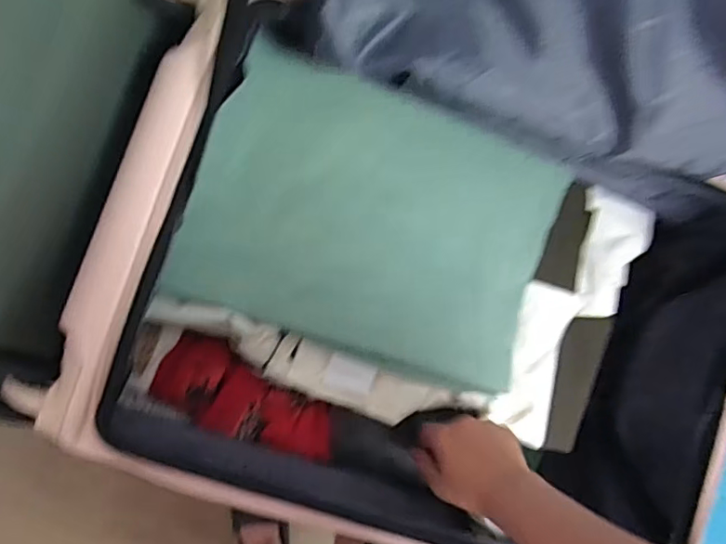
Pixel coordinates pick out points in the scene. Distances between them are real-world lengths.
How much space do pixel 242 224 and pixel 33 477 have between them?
836mm

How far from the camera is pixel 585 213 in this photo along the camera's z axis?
618mm

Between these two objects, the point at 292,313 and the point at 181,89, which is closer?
the point at 181,89

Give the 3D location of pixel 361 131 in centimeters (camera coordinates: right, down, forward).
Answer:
(-0.2, -14.0, 54.6)

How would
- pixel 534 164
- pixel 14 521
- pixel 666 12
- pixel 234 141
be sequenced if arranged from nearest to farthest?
pixel 666 12 < pixel 234 141 < pixel 534 164 < pixel 14 521

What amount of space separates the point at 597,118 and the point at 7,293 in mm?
497

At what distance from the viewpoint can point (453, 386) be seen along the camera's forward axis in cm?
56.4

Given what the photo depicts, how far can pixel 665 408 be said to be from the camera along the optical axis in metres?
0.571

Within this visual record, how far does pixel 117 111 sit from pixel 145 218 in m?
0.142

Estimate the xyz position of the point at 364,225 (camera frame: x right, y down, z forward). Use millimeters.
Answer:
(2, -48, 557)

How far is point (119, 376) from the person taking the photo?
1.392 feet

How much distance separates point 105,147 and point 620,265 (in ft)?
1.784

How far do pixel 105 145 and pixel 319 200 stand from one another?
0.666 feet

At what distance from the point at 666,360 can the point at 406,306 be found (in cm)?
28.4

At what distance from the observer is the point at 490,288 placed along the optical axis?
0.576 metres

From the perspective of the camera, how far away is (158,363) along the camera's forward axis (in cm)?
55.7

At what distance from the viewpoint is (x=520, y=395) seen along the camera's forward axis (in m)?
0.597

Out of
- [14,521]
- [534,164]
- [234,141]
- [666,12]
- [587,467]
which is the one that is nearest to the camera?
[666,12]

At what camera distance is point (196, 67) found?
0.434 m

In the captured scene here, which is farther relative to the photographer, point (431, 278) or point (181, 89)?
point (431, 278)

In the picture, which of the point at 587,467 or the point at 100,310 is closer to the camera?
the point at 100,310

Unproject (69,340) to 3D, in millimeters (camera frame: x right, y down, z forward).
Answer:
(-228, 53, 424)

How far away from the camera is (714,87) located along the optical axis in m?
0.417
